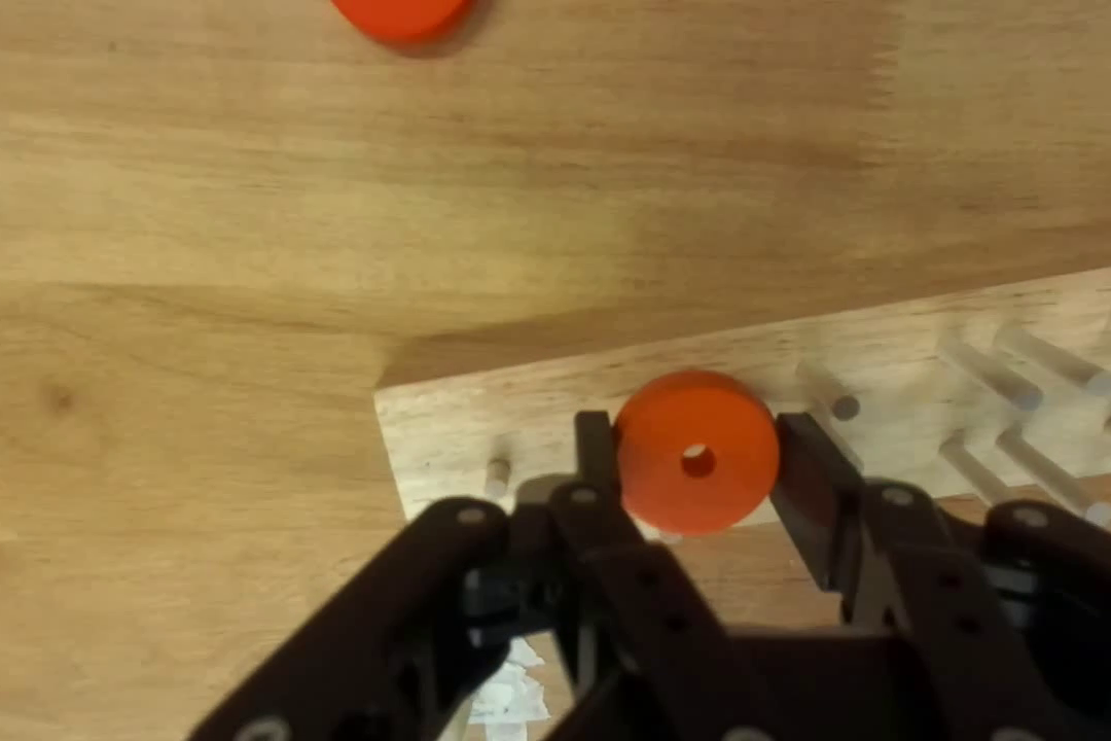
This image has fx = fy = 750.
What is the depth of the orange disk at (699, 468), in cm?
15.9
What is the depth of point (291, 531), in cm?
21.2
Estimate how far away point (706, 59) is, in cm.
17.1
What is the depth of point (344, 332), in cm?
19.3
